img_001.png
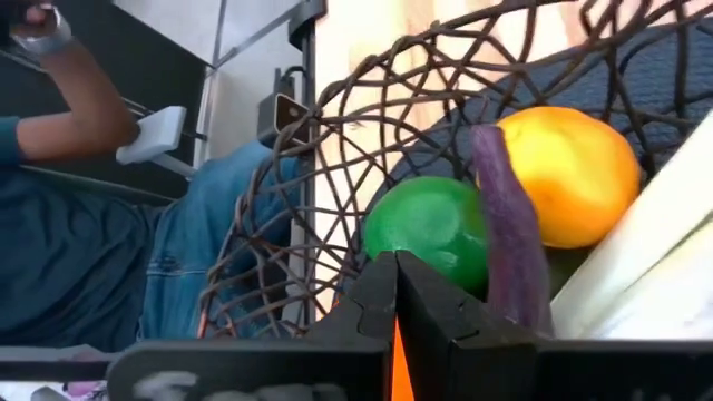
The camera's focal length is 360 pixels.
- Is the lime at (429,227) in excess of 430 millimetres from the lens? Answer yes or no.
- no
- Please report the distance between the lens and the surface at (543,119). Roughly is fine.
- approximately 141 millimetres
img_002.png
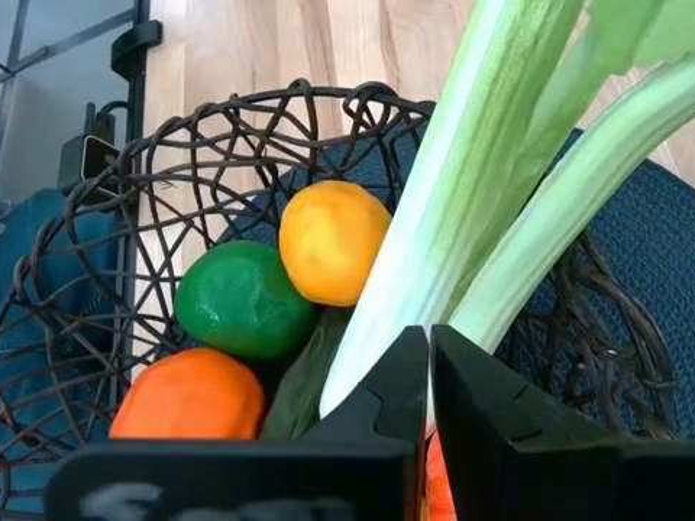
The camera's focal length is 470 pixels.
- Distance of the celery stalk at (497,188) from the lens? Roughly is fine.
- approximately 139 millimetres
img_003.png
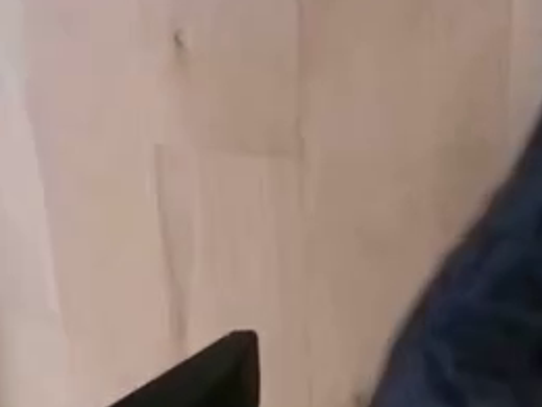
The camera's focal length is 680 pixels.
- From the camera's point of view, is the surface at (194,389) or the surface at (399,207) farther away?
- the surface at (399,207)
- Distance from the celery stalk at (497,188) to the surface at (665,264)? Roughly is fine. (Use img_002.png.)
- approximately 137 millimetres
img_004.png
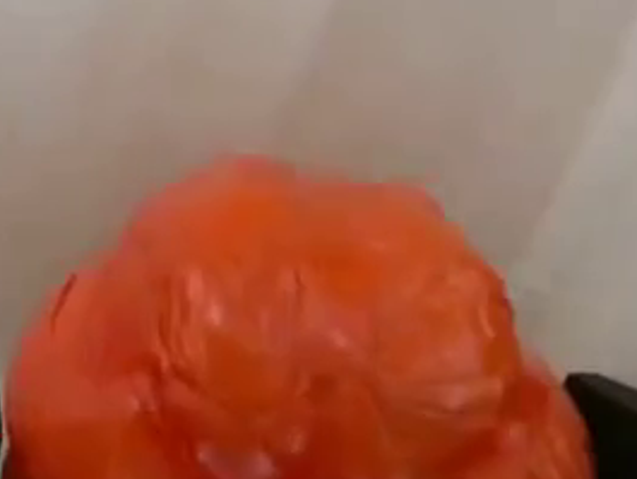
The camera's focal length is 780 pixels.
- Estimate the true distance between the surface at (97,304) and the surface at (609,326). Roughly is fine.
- approximately 100 millimetres
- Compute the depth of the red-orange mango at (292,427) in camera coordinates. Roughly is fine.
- approximately 85 millimetres
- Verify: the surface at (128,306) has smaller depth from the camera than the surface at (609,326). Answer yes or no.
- yes
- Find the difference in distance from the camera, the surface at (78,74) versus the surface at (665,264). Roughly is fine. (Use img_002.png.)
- approximately 1667 millimetres
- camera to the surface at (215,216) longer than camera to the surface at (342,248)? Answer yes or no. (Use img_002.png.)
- yes
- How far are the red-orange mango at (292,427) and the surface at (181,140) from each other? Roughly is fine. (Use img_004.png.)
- approximately 58 millimetres
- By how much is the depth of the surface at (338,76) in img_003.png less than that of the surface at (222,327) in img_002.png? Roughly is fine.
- 92 millimetres
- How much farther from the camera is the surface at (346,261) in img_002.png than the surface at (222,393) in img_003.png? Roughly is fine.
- 111 millimetres
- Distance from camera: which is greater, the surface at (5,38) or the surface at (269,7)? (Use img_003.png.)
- the surface at (5,38)
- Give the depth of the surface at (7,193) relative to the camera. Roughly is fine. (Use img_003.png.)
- approximately 228 millimetres
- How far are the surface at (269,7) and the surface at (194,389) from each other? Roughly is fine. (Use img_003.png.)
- approximately 97 millimetres
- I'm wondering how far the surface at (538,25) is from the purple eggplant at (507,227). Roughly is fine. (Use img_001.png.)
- approximately 198 millimetres
